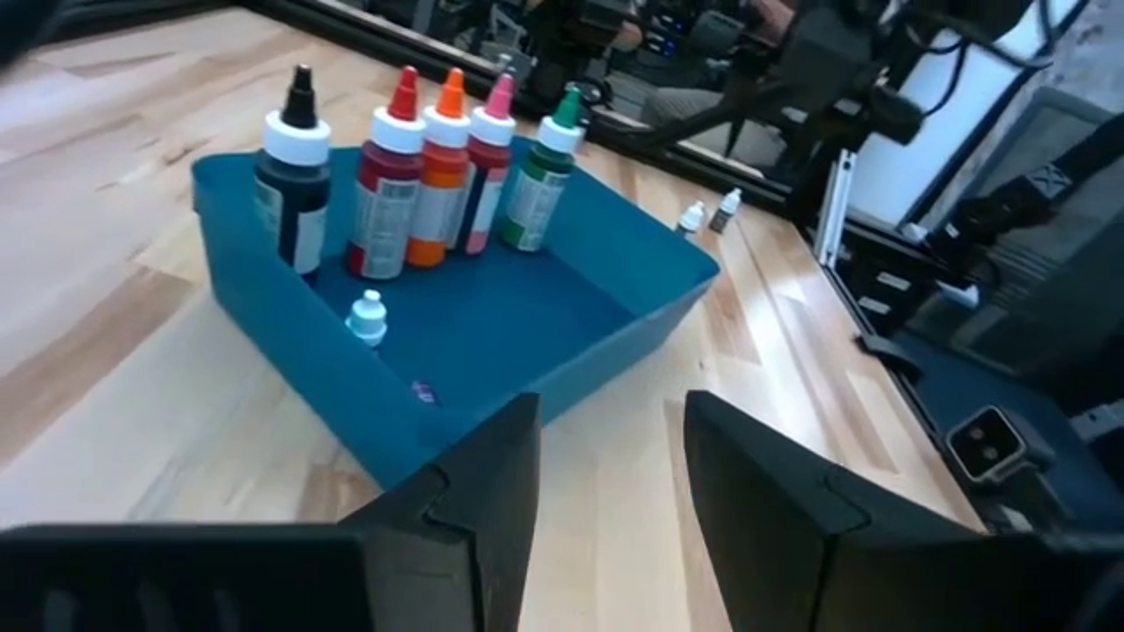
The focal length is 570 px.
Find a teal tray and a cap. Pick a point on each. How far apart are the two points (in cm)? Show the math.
Teal tray: pixel (513, 323), depth: about 36.3 cm
Cap: pixel (360, 315), depth: about 25.7 cm
Difference across the image: about 5.9 cm
Depth difference = 36.3 - 25.7 = 10.6 cm
Straight-line distance = sqrt(difference across the image^2 + depth difference^2) = sqrt(5.9^2 + 10.6^2) = 12.1 cm
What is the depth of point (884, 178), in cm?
313.9
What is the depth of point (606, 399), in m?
0.338
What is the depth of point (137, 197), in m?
0.327
